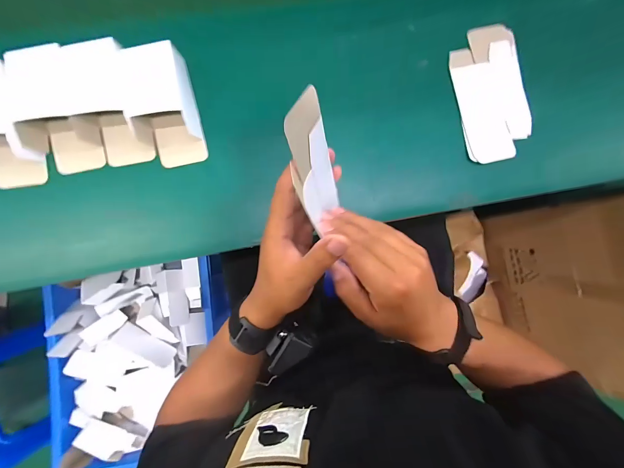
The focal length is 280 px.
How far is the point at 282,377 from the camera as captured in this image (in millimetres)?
413

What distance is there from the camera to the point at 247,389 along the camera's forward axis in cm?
32.2

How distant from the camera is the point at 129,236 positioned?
1.282 feet

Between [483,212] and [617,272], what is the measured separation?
446mm

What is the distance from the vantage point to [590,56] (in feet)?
2.54

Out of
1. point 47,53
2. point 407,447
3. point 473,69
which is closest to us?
point 407,447

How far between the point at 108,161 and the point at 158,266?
482mm

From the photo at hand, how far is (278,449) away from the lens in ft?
0.77

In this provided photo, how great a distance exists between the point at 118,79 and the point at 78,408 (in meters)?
0.84

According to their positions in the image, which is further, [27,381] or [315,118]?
[27,381]

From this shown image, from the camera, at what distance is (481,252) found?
108.9cm

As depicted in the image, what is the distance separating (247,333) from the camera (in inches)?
11.20

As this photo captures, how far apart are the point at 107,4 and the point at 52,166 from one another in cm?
34.3

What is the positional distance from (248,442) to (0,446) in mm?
933

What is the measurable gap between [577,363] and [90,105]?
4.239 feet

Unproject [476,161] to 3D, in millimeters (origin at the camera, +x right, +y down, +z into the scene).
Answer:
(240, -106, 409)

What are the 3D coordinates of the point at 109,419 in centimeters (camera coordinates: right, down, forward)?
(-51.9, 47.5, 71.7)

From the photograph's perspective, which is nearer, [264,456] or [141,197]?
[264,456]

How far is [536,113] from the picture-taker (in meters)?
0.95

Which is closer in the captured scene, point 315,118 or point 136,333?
point 315,118

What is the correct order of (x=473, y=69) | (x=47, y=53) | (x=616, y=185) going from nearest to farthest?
(x=47, y=53)
(x=473, y=69)
(x=616, y=185)

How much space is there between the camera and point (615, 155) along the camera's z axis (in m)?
0.68

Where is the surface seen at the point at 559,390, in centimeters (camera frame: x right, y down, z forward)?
(24.1, 15.3, 27.3)
